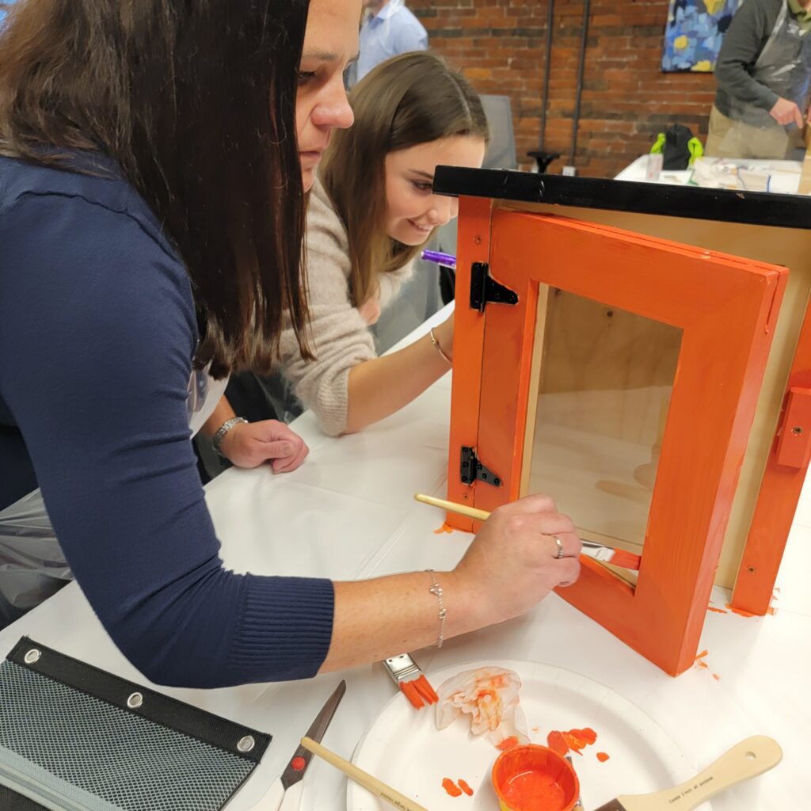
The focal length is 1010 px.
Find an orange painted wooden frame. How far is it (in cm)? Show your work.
Position in the image: (694, 412)
Opposite edges: (561, 217), (694, 655)
Apparent size = √((694 - 561)² + (655 - 217)²) = 458 px
Physical size ≈ 33.7 cm
Depth = focal length · physical size / apparent size = 1010 · 33.7 / 458 = 74.3 cm
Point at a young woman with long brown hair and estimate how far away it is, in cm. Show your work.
Position in the image: (378, 236)
Opposite edges: (333, 431), (420, 51)
Apparent size = √((420 - 333)² + (431 - 51)²) = 390 px
Physical size ≈ 46.6 cm
Depth = focal length · physical size / apparent size = 1010 · 46.6 / 390 = 120.7 cm
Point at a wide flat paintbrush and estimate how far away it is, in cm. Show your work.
Position in the image: (586, 550)
Opposite edges: (414, 496), (638, 565)
Apparent size = √((638 - 414)² + (565 - 496)²) = 234 px
Physical size ≈ 18.8 cm
Depth = focal length · physical size / apparent size = 1010 · 18.8 / 234 = 81.1 cm
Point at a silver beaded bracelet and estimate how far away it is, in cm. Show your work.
Position in the image: (442, 606)
Opposite edges: (432, 569), (441, 646)
Apparent size = √((441 - 432)² + (646 - 569)²) = 78 px
Physical size ≈ 5.8 cm
Depth = focal length · physical size / apparent size = 1010 · 5.8 / 78 = 75.1 cm
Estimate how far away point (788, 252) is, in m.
0.721
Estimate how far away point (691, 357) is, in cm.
69.9
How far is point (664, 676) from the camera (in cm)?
77.0
